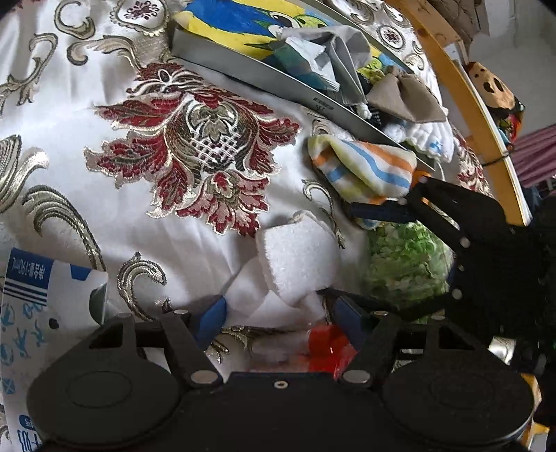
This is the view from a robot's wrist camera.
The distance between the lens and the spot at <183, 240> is 0.155 meters.
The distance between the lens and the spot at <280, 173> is 0.230 meters.
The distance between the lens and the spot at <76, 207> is 0.102 meters.
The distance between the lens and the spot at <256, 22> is 0.266 meters.
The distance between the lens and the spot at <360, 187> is 0.251 meters.
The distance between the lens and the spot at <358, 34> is 0.241 meters.
